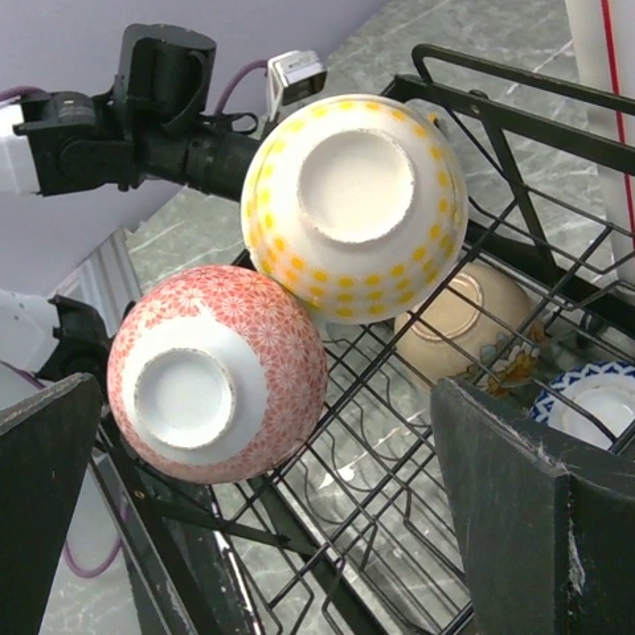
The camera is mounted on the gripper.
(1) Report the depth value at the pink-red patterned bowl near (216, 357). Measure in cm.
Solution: Roughly 25.2 centimetres.
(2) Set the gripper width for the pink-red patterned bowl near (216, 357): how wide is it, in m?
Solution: Looks like 0.106 metres.
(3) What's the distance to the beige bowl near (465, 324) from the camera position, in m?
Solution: It's about 0.408 metres away.
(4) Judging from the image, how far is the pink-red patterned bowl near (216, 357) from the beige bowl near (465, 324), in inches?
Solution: About 8.7 inches.
